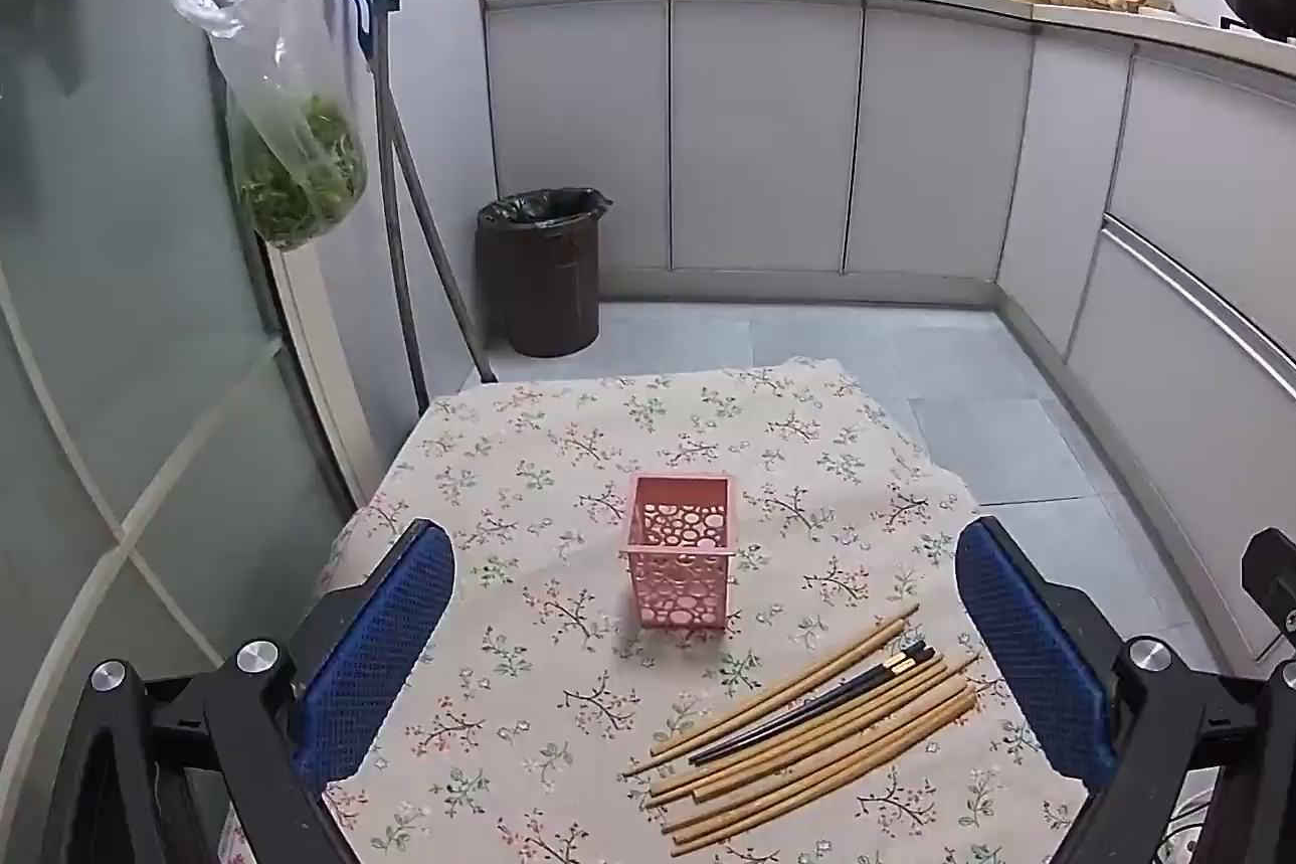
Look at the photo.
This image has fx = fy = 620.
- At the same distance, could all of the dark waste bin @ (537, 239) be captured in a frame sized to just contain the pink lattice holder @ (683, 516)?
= no
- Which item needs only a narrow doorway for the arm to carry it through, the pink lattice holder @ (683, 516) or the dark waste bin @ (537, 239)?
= the pink lattice holder
